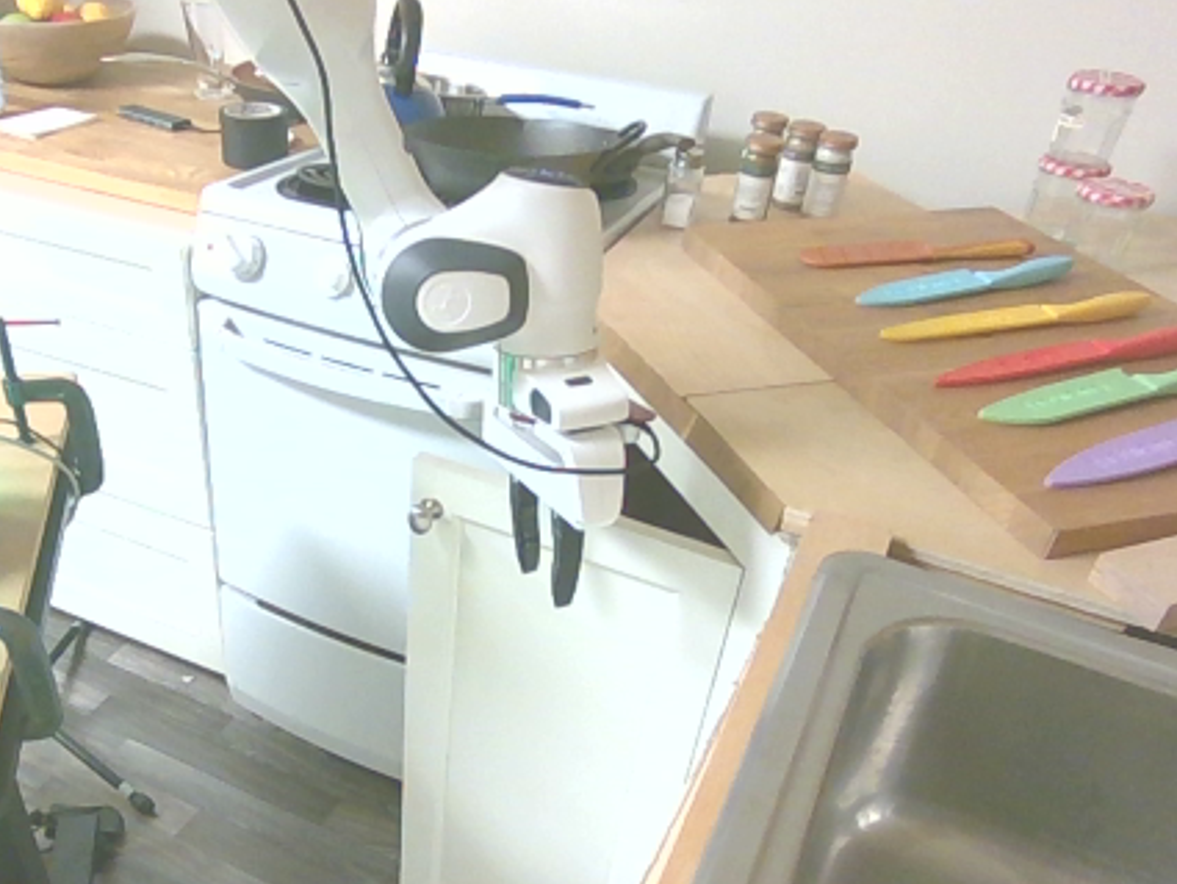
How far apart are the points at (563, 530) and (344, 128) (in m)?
0.357
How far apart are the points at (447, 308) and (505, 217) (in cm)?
7.9
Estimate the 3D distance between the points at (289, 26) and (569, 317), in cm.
28.3
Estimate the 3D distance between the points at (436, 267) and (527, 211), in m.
0.081
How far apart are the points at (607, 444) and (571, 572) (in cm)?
14.2
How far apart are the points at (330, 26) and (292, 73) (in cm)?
4.7
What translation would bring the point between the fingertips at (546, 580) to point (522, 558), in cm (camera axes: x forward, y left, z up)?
1.6, 2.1, 2.0
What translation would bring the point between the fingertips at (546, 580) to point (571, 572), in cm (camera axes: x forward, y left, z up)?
-4.6, -1.6, 0.7
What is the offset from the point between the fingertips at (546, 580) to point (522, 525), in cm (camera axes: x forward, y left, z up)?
0.1, 2.2, 5.0
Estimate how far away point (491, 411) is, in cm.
97.3
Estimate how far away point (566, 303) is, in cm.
82.2
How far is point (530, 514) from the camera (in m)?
0.977
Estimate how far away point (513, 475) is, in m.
0.971
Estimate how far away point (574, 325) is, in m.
0.835
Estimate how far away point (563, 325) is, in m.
0.832
